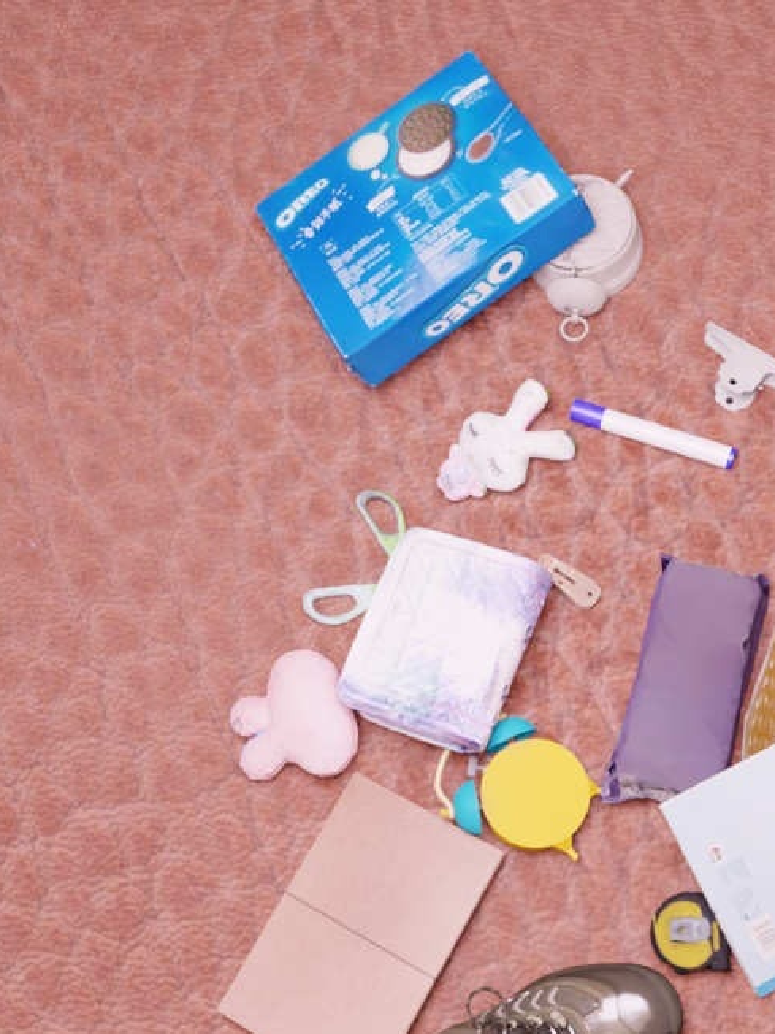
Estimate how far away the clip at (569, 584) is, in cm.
118.4
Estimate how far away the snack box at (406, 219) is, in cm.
123.3
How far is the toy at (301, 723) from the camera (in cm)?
116.6
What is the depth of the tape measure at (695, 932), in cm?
110.0
